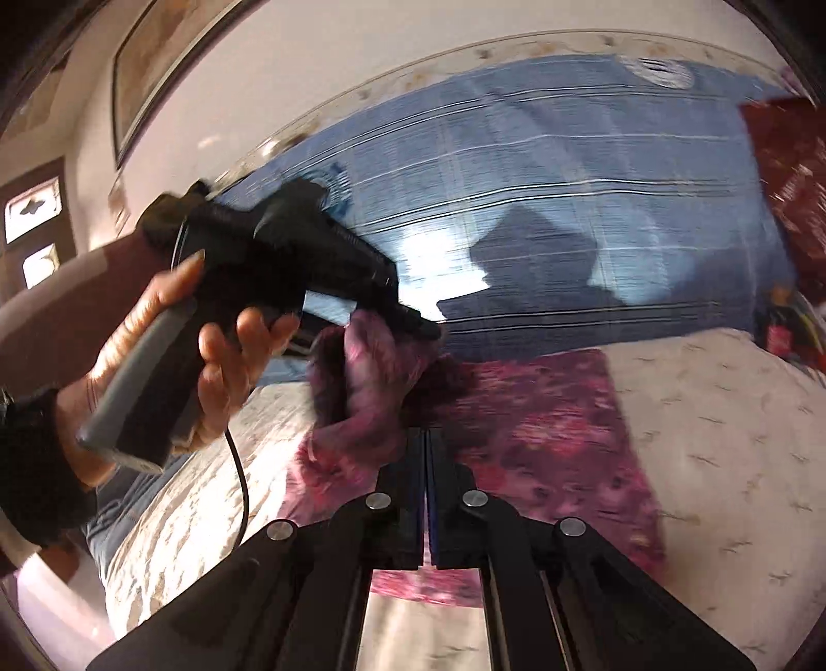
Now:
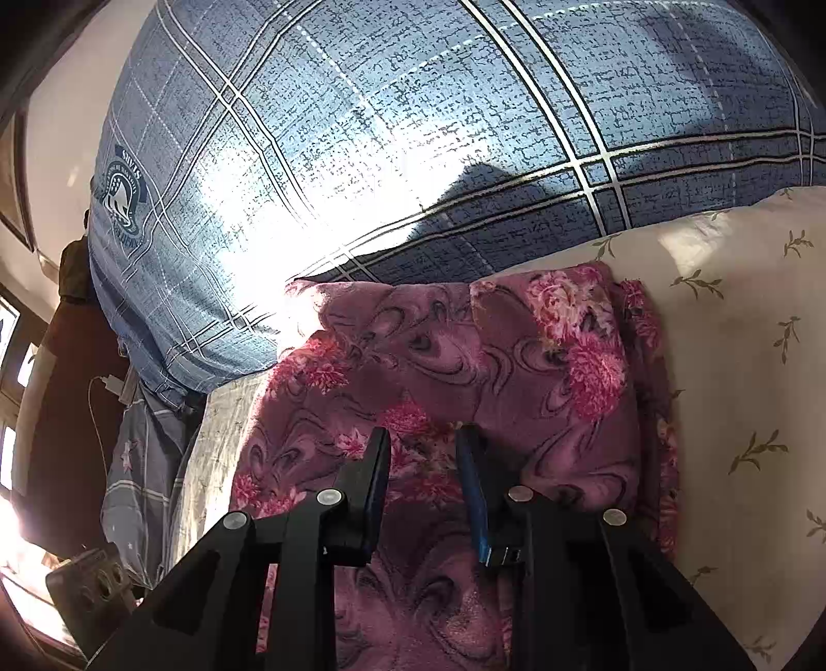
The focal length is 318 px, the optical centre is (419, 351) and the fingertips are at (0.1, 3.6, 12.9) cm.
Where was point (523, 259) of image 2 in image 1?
[567, 348]
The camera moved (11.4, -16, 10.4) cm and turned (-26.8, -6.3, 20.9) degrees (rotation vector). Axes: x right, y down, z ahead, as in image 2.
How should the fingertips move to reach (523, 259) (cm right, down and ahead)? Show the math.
In image 1: (567, 348)
Lens distortion: small
Without the rotation = (567, 348) rotated by (26.8, 6.3, -20.9) degrees = (598, 106)
Disparity in y = 106 - 259 = -153 px
Pixels from centre = 106 - 351 = -245 px
Depth = (focal length * move down - pixels from centre * move ahead) / disparity = (318 * (-16) - (-245) * 10.4) / (-153) = (-5088 - (-2548)) / (-153) = -2540 / (-153) = 16.6 cm
Right of the camera: about 5.8 cm
Down from the camera: about -5.2 cm
From the fingertips = (right, down, depth) - fingertips = (5.8, -5.2, 16.6) - (0.1, 3.6, 12.9) = (5.7, -8.8, 3.7) cm
Between the fingers? no
